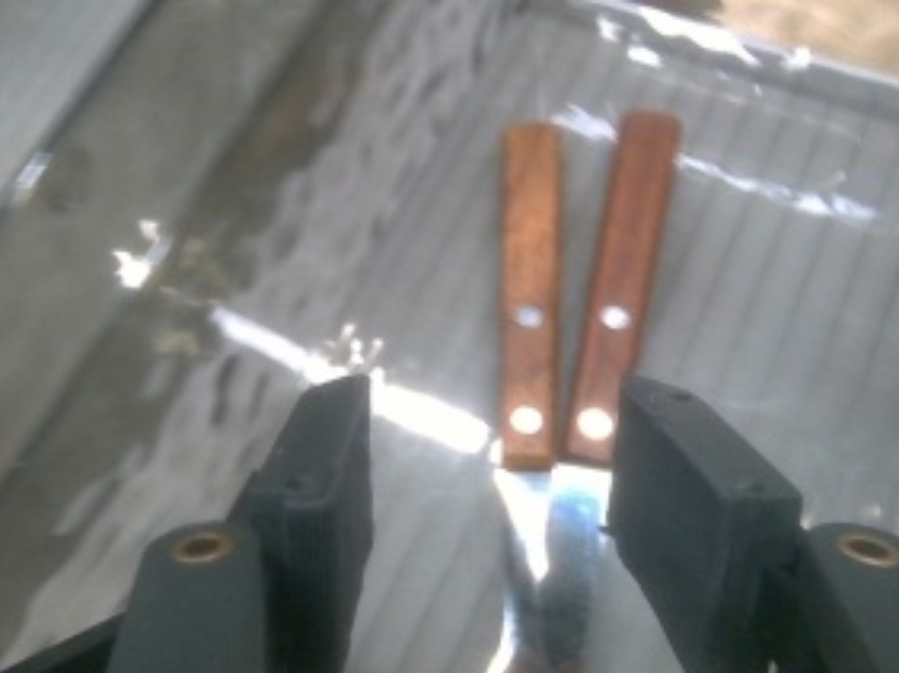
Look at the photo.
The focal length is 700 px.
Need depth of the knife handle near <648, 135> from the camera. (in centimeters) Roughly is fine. In this image, the depth of the knife handle near <648, 135> is roughly 19 centimeters.
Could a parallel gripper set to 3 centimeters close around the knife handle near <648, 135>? Yes.
